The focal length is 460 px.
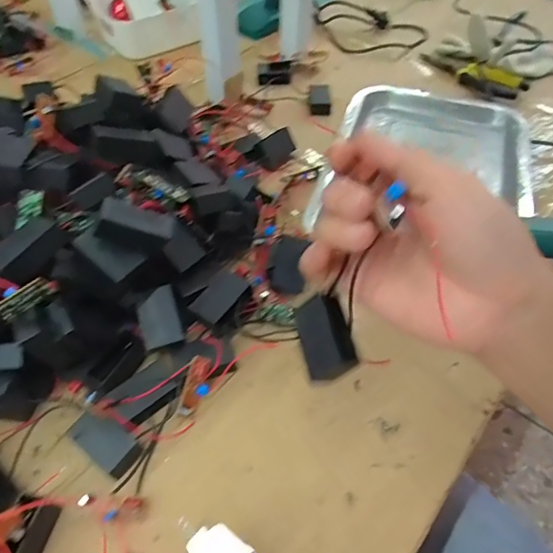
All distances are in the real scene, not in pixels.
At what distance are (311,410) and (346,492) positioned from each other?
0.06 meters

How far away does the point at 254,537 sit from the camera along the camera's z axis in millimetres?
294

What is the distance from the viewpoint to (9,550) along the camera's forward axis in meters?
0.26

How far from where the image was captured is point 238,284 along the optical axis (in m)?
0.37

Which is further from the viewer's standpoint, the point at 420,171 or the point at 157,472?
the point at 157,472

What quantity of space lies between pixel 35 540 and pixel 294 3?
0.64 metres

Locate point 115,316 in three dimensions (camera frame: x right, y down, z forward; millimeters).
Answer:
(-129, 32, 366)

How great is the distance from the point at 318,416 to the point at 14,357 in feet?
0.70

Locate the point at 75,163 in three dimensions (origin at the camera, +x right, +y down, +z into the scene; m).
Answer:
(-0.154, -0.087, 0.350)

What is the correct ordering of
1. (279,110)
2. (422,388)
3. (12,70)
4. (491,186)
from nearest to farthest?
(422,388)
(491,186)
(279,110)
(12,70)

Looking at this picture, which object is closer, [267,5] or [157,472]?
[157,472]

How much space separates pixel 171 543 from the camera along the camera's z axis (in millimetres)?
293

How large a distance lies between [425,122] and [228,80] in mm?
253

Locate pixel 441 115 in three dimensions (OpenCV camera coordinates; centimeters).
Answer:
(21.1, -20.6, 58.2)

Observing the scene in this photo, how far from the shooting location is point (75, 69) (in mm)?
681

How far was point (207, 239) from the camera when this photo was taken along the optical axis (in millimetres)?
399

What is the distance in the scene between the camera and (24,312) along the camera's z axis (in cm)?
31.5

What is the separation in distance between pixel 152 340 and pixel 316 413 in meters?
0.14

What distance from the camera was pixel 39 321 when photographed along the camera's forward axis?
0.32 meters

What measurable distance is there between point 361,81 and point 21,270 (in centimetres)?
57.7

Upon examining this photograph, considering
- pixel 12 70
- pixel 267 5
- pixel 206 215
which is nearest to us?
pixel 206 215

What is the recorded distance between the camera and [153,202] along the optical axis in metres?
0.38
